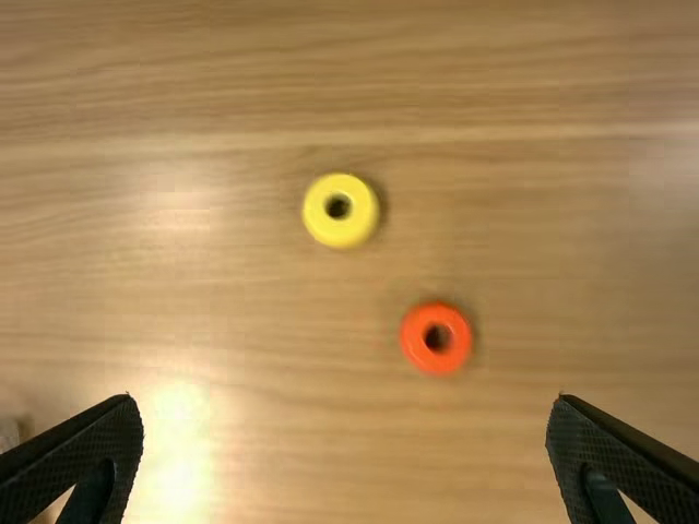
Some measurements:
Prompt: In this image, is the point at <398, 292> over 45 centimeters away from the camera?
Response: No

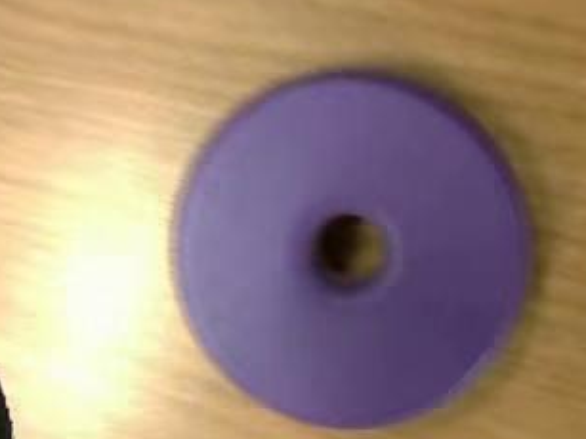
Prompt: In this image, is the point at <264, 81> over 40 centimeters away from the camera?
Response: No

